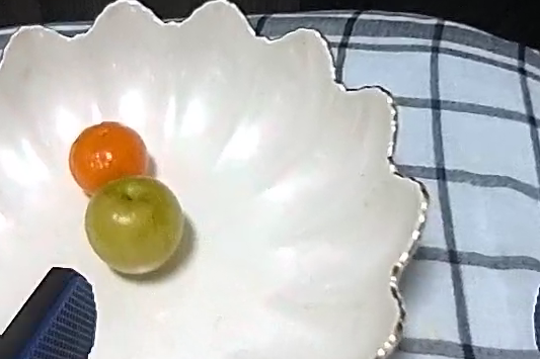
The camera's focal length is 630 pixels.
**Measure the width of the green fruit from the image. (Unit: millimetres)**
47

